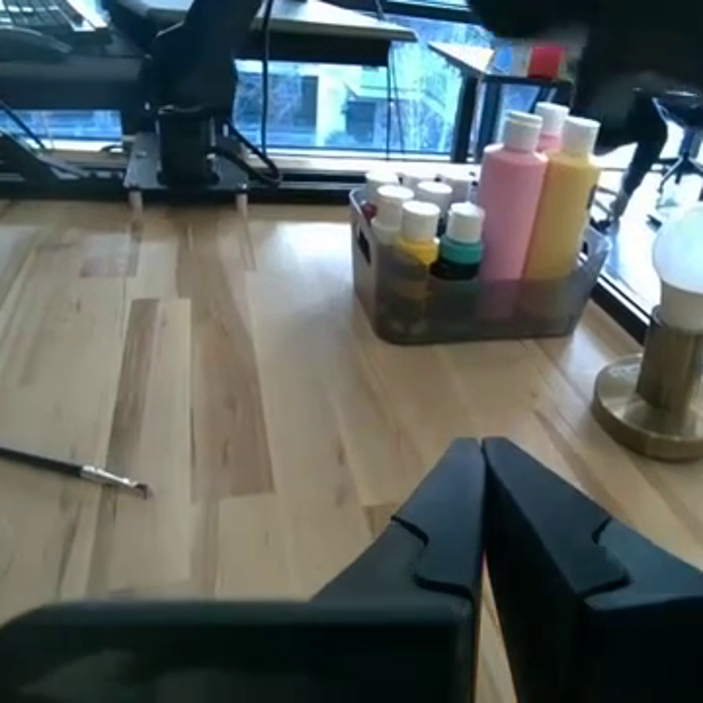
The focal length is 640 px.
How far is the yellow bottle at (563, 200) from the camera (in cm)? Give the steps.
Actual size: about 3.8 cm
Edge pixels: (542, 196), (588, 206)
Size in pixels = sqrt((588 - 542)^2 + (206 - 196)^2) = 47 px
Distance from the camera = focal length * actual size / size in pixels = 640 * 3.8 / 47 = 51.7 cm
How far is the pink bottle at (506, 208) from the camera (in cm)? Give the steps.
Actual size: about 12.6 cm
Edge pixels: (495, 279), (523, 111)
Size in pixels = sqrt((523 - 495)^2 + (279 - 111)^2) = 170 px
Distance from the camera = focal length * actual size / size in pixels = 640 * 12.6 / 170 = 47.4 cm
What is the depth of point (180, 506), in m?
0.33
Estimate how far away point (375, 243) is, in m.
0.47
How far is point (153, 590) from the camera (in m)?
0.28
